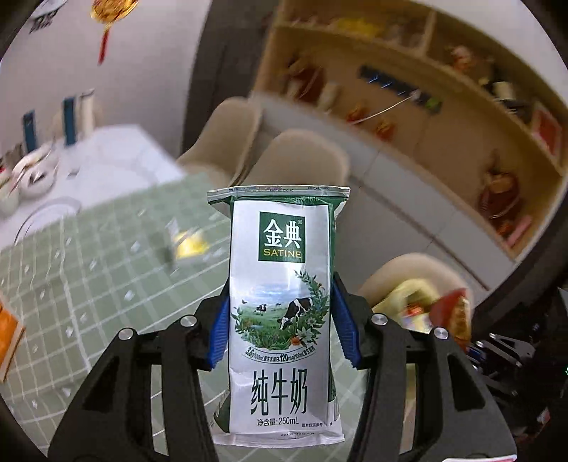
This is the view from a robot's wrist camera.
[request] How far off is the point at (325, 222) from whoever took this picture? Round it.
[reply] The depth is 5 inches.
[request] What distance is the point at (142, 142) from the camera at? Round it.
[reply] 27 inches, roughly.
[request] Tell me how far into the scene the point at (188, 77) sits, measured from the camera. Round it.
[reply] The camera is 58 inches from the point at (188, 77).
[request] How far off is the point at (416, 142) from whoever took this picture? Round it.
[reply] That's 36 inches.
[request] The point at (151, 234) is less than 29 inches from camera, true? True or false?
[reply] True.
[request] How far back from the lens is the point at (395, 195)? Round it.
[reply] That's 34 inches.
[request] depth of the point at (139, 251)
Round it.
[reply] 14 inches or so.
